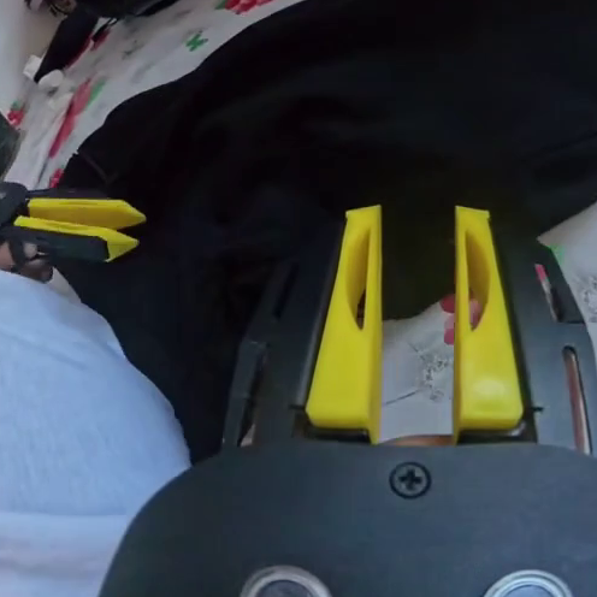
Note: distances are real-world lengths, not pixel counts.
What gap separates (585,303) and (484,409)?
6.45 inches

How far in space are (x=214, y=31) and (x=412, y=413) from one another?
0.523 metres

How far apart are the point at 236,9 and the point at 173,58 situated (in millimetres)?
122

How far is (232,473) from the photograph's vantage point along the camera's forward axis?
0.058m

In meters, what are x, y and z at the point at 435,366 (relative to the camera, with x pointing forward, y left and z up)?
(0.197, -0.081, -0.045)

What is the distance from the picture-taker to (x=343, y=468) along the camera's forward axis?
54mm

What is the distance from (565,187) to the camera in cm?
15.8

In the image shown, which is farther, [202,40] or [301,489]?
[202,40]

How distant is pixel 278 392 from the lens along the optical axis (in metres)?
0.074

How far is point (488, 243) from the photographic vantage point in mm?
86

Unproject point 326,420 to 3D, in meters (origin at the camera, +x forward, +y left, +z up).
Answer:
(0.069, -0.005, -0.025)

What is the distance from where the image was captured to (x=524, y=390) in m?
0.059

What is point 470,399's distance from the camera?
0.062m

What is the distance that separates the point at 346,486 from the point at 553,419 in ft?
0.135

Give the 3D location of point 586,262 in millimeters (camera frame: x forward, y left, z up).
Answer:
(153, -172, 13)

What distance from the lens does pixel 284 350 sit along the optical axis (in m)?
0.080

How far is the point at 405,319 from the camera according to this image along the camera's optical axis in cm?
21.0

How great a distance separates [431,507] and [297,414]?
0.032 m

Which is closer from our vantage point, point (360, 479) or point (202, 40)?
point (360, 479)

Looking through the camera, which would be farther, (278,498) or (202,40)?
(202,40)
